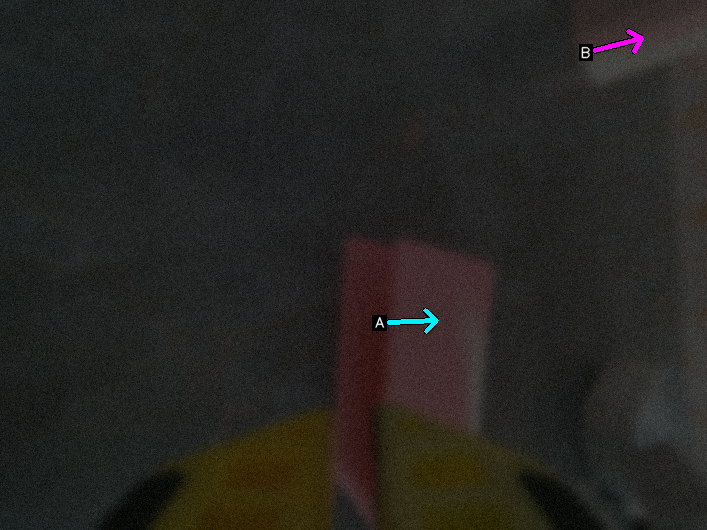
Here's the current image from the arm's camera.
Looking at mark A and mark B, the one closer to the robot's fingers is mark A.
